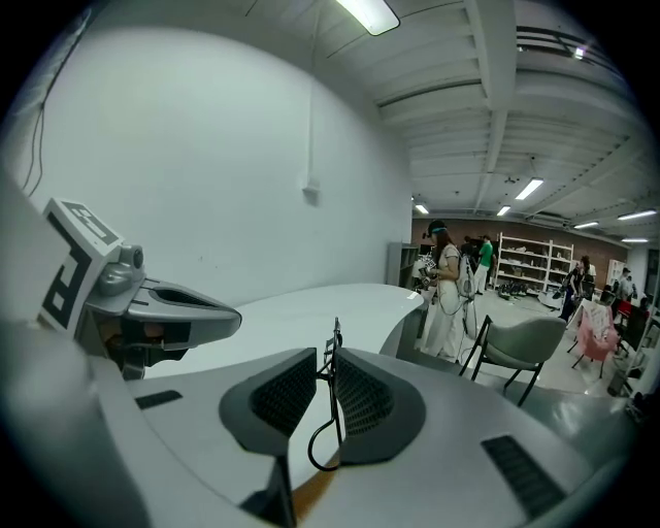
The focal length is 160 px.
Query: How far away does pixel (411,262) sit from the point where this was shot?
Result: Maybe 1.817 m.
Query: Pixel (297,194) or pixel (341,282), which one's closer?
Result: That's pixel (297,194).
Query: please estimate depth for pixel (309,161)
Result: 0.751 m, roughly.
Query: What distance is pixel (378,332) from the camera at?
Result: Looks like 0.460 m.
Query: What's the z-distance of pixel (432,344) from the camera?
Result: Its depth is about 1.418 m.
Query: What is the distance between the camera and pixel (429,296)?
Result: 1.661 m.
Query: How far apart are pixel (309,161) and pixel (411,262) in real space, point to point?
Result: Straight line: 1.650 m.
